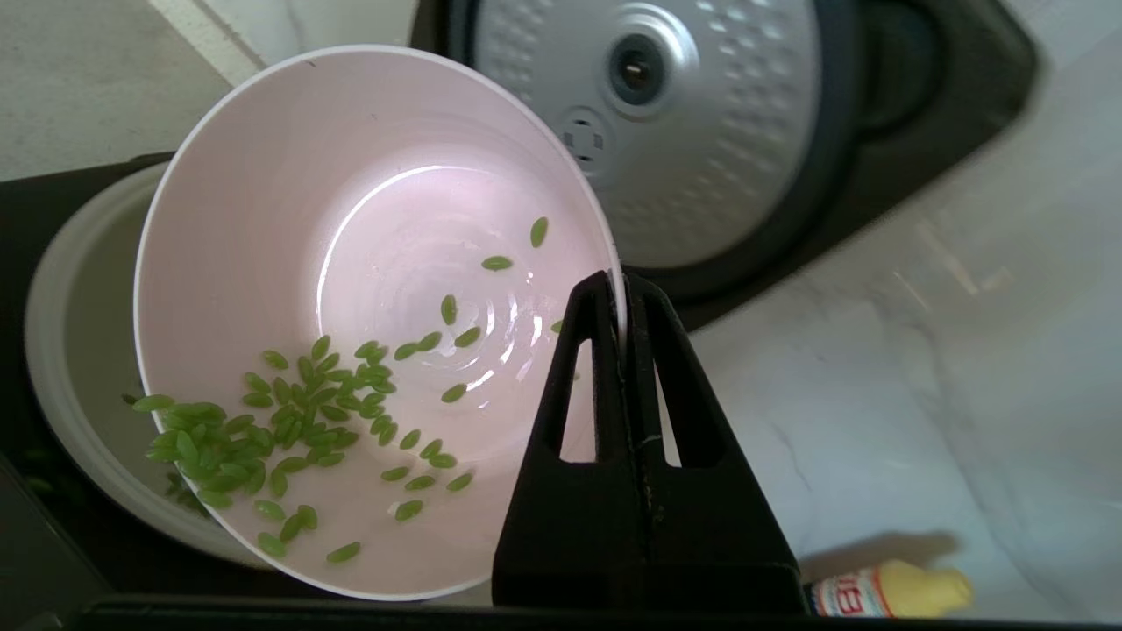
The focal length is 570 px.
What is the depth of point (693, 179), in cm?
29.7
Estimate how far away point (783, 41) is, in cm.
24.9
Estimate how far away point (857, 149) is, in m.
0.242
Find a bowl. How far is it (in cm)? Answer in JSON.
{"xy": [368, 173], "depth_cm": 16.8}
